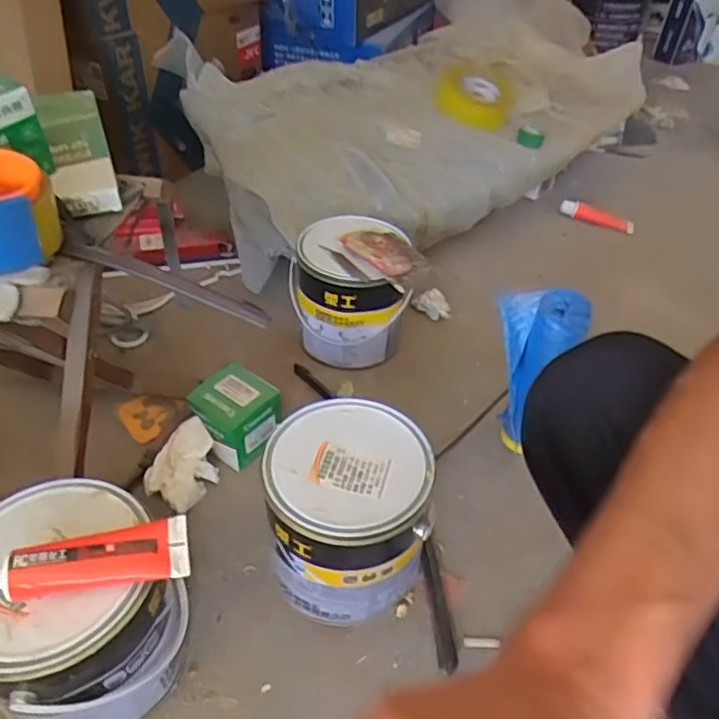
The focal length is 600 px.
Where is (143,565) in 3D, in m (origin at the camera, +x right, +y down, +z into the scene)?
(-0.158, 0.151, 0.437)

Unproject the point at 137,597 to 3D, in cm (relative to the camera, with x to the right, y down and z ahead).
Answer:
(-16.6, 17.8, 44.7)

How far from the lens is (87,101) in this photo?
634mm

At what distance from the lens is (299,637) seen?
0.580 metres

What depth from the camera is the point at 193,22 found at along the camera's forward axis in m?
1.037

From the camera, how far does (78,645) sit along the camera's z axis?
1.366 feet

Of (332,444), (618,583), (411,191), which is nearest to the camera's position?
(618,583)

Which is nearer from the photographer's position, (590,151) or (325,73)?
(325,73)

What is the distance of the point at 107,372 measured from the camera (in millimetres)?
707

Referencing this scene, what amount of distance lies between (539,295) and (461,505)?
0.257m

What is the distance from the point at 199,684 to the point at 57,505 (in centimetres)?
21.1

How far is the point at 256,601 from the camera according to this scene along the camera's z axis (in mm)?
603

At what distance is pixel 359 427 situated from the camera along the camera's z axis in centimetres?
56.6

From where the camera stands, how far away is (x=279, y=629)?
58.3 cm

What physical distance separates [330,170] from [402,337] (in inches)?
10.74

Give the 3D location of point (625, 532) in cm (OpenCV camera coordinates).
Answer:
(12.3, 8.0, 27.7)

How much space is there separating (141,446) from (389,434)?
0.353 metres

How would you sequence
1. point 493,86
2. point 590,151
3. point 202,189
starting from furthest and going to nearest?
point 590,151 > point 202,189 > point 493,86

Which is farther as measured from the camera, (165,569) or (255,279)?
(255,279)

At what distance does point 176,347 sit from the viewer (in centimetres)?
84.6

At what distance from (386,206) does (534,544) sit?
537 mm

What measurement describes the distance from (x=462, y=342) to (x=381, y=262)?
21.9 centimetres

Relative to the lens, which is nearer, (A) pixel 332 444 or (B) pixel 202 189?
(A) pixel 332 444
